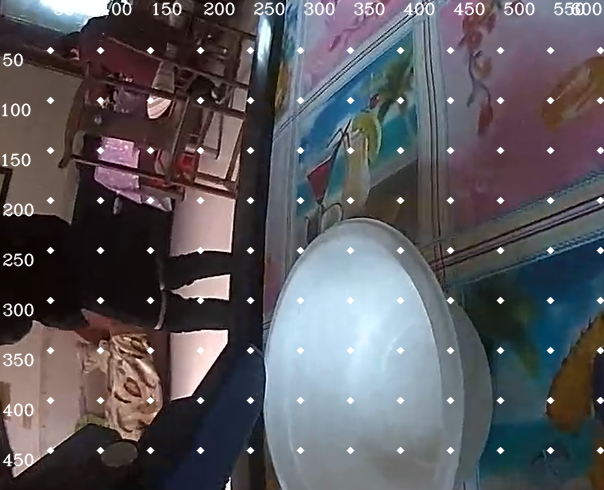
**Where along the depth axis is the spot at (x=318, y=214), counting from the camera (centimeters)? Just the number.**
30.5

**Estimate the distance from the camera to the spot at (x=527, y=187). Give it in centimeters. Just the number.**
16.9

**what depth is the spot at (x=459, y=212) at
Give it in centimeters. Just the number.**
19.9

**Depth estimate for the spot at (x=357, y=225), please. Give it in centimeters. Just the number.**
18.8

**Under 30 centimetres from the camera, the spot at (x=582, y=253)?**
yes

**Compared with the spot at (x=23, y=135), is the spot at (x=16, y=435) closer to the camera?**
yes

